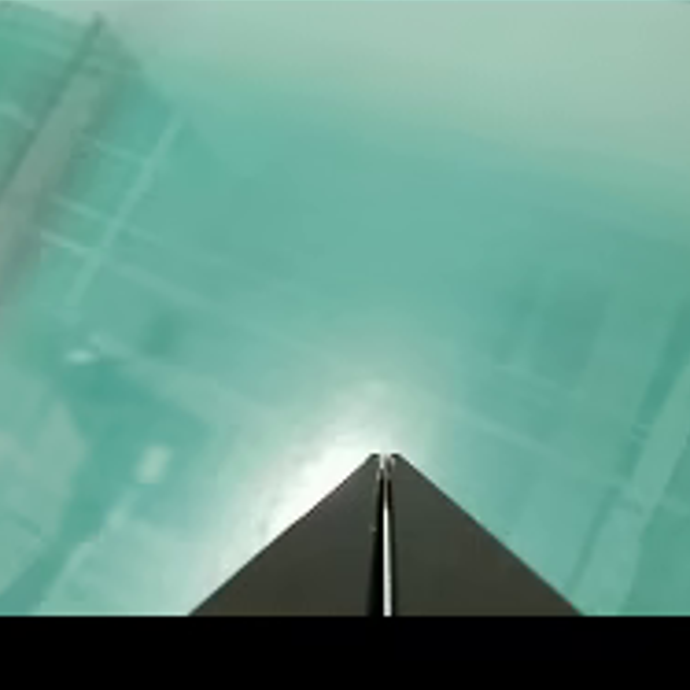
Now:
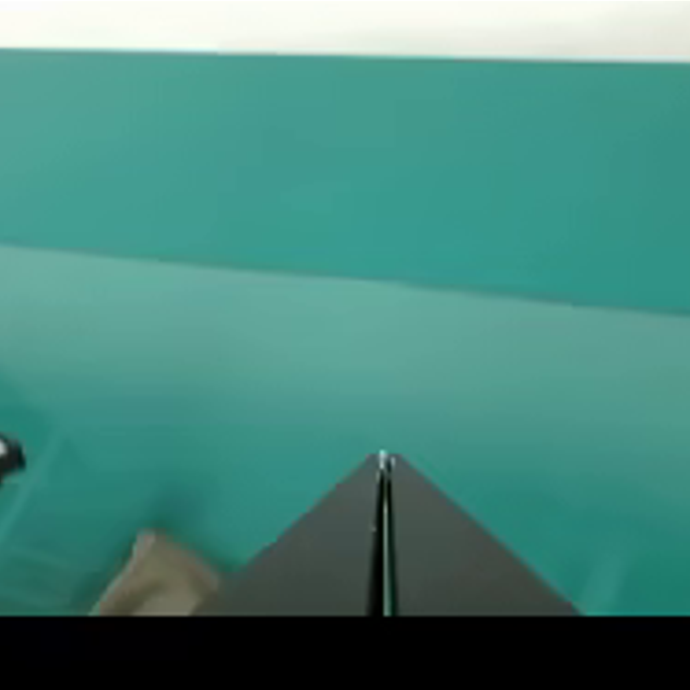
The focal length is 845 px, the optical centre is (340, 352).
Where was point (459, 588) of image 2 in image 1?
on the gripper
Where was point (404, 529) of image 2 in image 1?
on the gripper
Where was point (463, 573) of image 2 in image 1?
on the gripper
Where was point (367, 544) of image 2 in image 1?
on the gripper
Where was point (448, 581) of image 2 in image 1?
on the gripper
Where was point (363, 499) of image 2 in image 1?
on the gripper
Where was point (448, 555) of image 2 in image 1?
on the gripper
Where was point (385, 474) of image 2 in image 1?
on the gripper
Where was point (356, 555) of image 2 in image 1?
on the gripper
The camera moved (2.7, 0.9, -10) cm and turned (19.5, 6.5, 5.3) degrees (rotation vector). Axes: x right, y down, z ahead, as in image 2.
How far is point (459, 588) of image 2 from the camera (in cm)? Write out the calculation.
Match in image 1: it moves with the camera, so can't triangulate
Estimated depth ~ 11.2 cm
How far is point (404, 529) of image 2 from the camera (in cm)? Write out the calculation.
Match in image 1: it moves with the camera, so can't triangulate
Estimated depth ~ 14.1 cm
